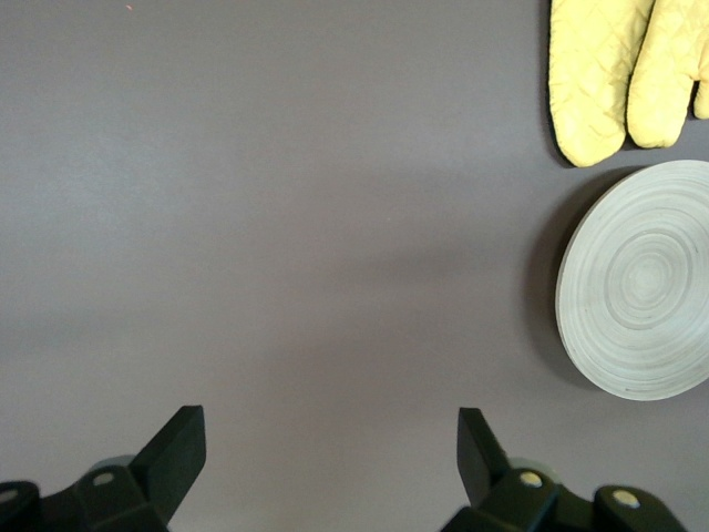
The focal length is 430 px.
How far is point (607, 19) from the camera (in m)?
0.463
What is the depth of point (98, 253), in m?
0.431
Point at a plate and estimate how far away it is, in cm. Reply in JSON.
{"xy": [634, 274], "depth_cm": 54.4}
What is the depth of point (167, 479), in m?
0.123
